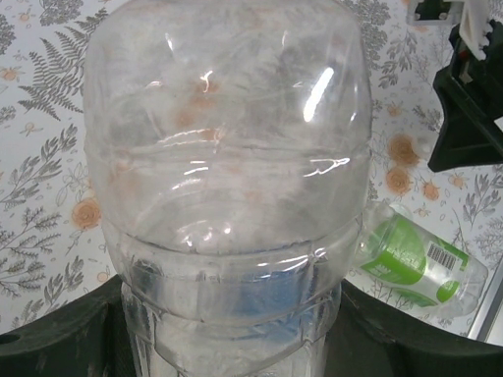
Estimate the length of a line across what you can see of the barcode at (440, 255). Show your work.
Real span ~ 2.7 cm
Opposite edges: (428, 248), (454, 264)
Span in pixels = sqrt((454 - 428)**2 + (264 - 248)**2) = 31 px
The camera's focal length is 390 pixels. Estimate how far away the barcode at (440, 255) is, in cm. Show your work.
Depth = focal length * real span / span in pixels = 390 * 2.7 / 31 = 34.0 cm
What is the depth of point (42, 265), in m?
0.354
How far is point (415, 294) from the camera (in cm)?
35.5
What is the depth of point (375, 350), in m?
0.076
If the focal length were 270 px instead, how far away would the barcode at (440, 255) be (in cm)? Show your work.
Depth = focal length * real span / span in pixels = 270 * 2.7 / 31 = 23.5 cm
